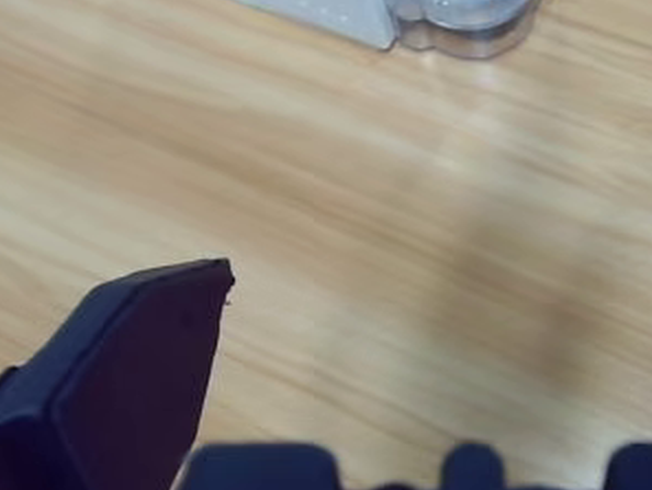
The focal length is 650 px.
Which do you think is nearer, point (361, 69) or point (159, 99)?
point (361, 69)

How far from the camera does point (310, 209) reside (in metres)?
0.350

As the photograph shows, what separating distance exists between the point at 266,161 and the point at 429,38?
0.107 meters

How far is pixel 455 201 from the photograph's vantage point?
0.328m

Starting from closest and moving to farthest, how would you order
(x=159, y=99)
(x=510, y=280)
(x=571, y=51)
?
(x=510, y=280) → (x=571, y=51) → (x=159, y=99)

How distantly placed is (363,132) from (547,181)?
0.331 ft

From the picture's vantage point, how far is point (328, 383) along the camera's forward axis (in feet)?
1.047

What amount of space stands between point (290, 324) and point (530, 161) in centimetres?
14.6

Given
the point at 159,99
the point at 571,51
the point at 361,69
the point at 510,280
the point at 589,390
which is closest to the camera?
the point at 589,390

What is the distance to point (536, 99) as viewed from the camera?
0.331m

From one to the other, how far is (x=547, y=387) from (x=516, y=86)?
15.8cm

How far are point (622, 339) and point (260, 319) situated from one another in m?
0.178

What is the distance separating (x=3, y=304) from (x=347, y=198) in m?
0.191

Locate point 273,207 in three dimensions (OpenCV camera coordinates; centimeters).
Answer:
(-2.6, -1.9, 35.7)

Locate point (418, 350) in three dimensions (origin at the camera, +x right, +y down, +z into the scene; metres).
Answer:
(0.043, 0.051, 0.311)

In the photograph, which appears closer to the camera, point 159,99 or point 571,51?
point 571,51

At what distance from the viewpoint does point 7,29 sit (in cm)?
44.4

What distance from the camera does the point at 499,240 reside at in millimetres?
315

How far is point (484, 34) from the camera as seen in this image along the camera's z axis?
328 mm

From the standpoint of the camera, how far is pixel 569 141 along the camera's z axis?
1.046 ft

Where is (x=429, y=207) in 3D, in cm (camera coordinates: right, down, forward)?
(5.2, -1.9, 33.1)

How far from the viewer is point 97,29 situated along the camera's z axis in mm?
425

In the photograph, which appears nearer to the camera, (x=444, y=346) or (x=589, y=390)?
(x=589, y=390)
